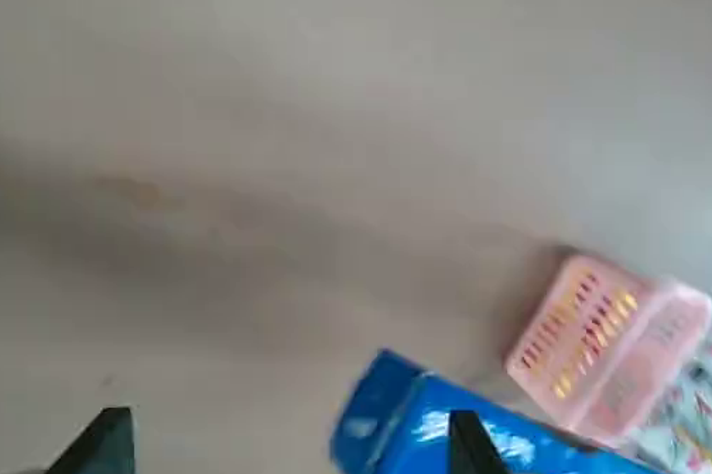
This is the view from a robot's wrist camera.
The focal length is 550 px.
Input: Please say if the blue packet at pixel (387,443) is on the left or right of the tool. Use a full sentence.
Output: The blue packet at pixel (387,443) lies to the gripper's right.
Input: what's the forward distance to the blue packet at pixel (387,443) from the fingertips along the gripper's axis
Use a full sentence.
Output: In the pointing direction, the distance still to close between the jaws and the blue packet at pixel (387,443) is 3.5 cm.
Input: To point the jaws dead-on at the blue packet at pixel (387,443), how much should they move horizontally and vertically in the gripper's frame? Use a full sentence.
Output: To line the gripper up with the blue packet at pixel (387,443) in its own frame, it should move 3.0 cm to the right and 2.6 cm down.
